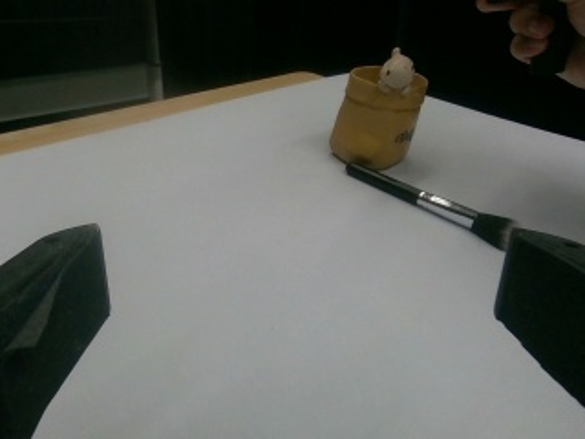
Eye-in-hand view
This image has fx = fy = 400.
In this image, the depth of the cup at x=375, y=123 is roughly 35.7 centimetres.
The surface at x=202, y=28 lies at roughly 177.2 centimetres from the camera.
The surface at x=439, y=253 has a depth from the camera of 29.2 centimetres.
The photo places the surface at x=454, y=262 at a depth of 28.5 centimetres.
Behind the surface at x=507, y=288, at a greater camera distance, sits the surface at x=207, y=319, by 12.0 centimetres.
